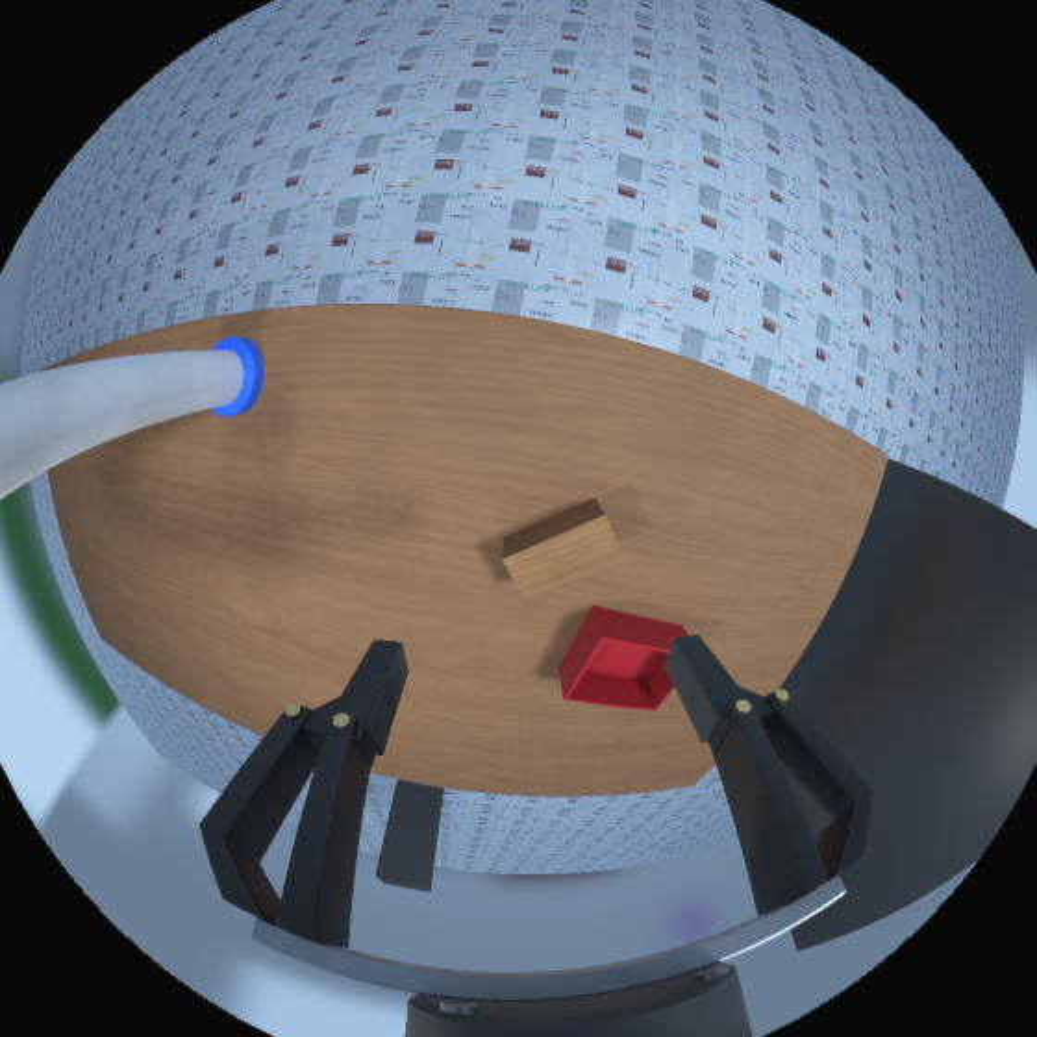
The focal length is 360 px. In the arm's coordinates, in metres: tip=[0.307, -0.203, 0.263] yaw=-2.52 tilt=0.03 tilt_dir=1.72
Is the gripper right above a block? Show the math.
Block: at (560, 549)
Going straight down, the gripper lands at: (525, 473)
Offset right in the picture ~ 0.031 m
Offset up in the picture ~ -0.056 m
Picture right, in the arm's axes = (cos(yaw), sin(yaw)) = (cos(-2.52), sin(-2.52)) = (-0.813, -0.582)
Picture up, in the arm's axes = (-sin(yaw), cos(yaw)) = (0.582, -0.813)
Move = offset right * picture right + offset up * picture up = 0.031 * (-0.813, -0.582) + (-0.056) * (0.582, -0.813) = (-0.058, 0.027) m
Target = tip + move = (0.307, -0.203) + (-0.058, 0.027) = (0.249, -0.176) m
Distance to move = sqrt((-0.058)**2 + 0.027**2) = 0.064 m
Lined up (within 0.02 m)? 0.064 >= 0.02, so no
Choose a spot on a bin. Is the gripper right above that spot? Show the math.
Bin: at (619, 663)
Going straight down, the gripper lands at: (525, 473)
Offset right in the picture ~ 0.130 m
Offset up in the picture ~ -0.249 m
Picture right, in the arm's axes = (cos(yaw), sin(yaw)) = (cos(-2.52), sin(-2.52)) = (-0.813, -0.582)
Picture up, in the arm's axes = (-sin(yaw), cos(yaw)) = (0.582, -0.813)
Move = offset right * picture right + offset up * picture up = 0.130 * (-0.813, -0.582) + (-0.249) * (0.582, -0.813) = (-0.251, 0.127) m
Target = tip + move = (0.307, -0.203) + (-0.251, 0.127) = (0.056, -0.076) m
Distance to move = sqrt((-0.251)**2 + 0.127**2) = 0.281 m
Lined up (within 0.02 m)? 0.281 >= 0.02, so no
